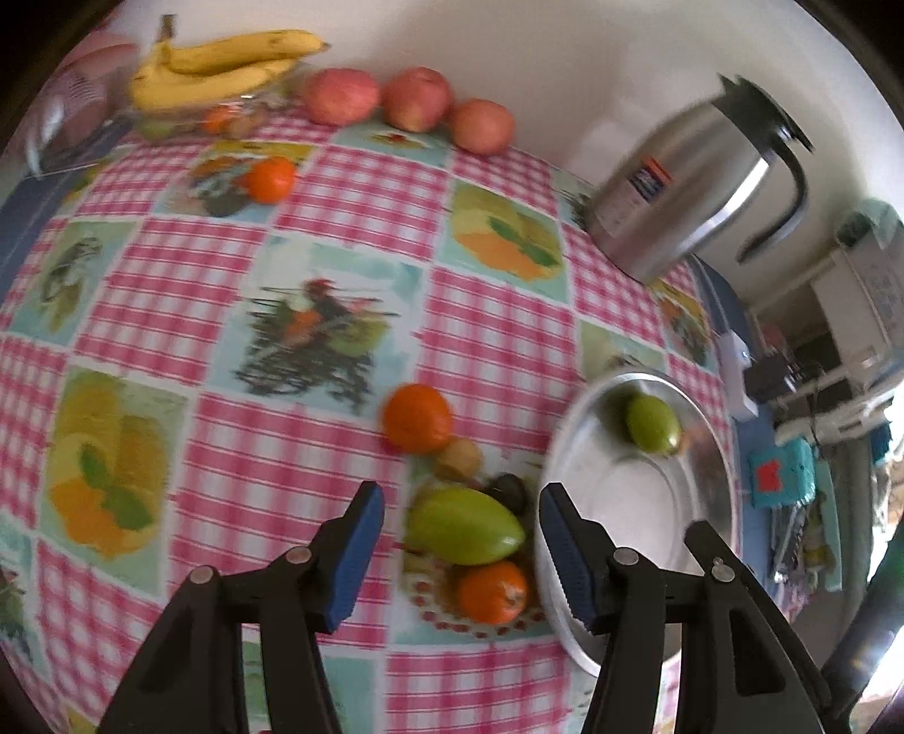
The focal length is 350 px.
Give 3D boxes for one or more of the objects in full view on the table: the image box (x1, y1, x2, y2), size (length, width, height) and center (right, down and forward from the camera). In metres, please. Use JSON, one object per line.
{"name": "green mango", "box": [406, 485, 525, 566], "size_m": [0.053, 0.035, 0.033], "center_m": [0.004, 0.080, 0.158]}

